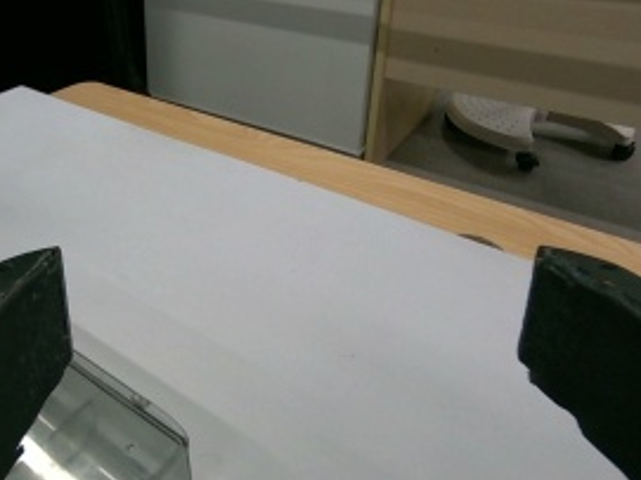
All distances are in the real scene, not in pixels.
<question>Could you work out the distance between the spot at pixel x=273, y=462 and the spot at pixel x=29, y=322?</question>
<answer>0.6 feet.</answer>
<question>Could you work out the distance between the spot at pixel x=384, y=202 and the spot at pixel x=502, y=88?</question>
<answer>3.4 feet.</answer>
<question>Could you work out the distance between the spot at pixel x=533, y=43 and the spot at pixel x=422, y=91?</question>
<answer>1.9 feet.</answer>
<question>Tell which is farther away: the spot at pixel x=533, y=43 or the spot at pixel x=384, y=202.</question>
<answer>The spot at pixel x=533, y=43.</answer>
